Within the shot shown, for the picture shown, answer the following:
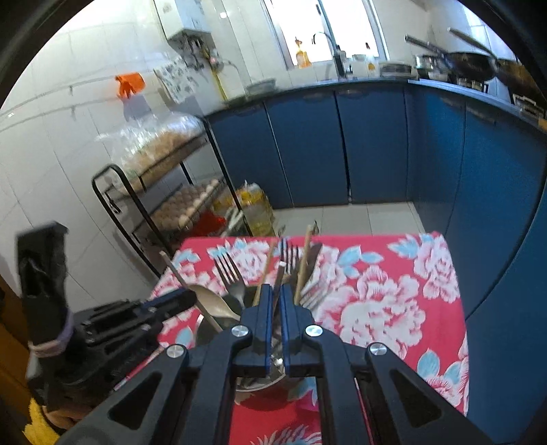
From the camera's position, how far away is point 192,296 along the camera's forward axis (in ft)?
0.600

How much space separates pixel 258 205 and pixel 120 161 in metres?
0.757

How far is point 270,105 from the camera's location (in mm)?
972

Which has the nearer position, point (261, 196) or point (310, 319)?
point (310, 319)

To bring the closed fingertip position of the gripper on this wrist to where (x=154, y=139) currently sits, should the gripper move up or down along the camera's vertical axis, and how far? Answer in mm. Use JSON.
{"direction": "up", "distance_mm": 308}

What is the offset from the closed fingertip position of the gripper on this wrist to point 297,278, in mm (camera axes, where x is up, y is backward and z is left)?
(0, -60, -21)

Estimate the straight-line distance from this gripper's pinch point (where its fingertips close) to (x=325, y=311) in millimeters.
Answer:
169

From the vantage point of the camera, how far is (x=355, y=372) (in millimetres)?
61

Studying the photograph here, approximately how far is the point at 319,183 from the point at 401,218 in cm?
55.6

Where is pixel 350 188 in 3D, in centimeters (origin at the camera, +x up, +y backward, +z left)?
(30.7, -121.9, -47.7)

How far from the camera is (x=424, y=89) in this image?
0.557 metres

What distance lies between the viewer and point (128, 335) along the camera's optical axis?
10.6cm

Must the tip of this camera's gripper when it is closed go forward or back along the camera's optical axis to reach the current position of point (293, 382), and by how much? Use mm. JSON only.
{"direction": "forward", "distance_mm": 78}

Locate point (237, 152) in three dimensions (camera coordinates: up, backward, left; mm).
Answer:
(530, -1215, 229)

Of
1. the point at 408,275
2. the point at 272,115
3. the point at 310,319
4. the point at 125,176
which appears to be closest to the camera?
the point at 310,319

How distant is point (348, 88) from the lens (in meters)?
0.806

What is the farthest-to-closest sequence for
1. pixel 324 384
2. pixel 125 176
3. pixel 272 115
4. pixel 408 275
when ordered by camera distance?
pixel 272 115, pixel 125 176, pixel 408 275, pixel 324 384

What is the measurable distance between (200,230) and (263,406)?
24.29 inches

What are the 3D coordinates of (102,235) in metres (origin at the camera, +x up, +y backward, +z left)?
(0.010, -0.552, 0.602)

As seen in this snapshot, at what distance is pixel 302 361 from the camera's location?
67 mm

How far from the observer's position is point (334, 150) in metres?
1.071

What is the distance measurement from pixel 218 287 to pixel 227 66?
1.507 metres

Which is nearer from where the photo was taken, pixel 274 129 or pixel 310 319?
pixel 310 319

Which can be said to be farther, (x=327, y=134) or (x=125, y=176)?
(x=327, y=134)

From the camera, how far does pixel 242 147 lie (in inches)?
46.55

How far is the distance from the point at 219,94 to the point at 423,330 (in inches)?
64.76

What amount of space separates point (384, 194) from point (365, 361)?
1.338 meters
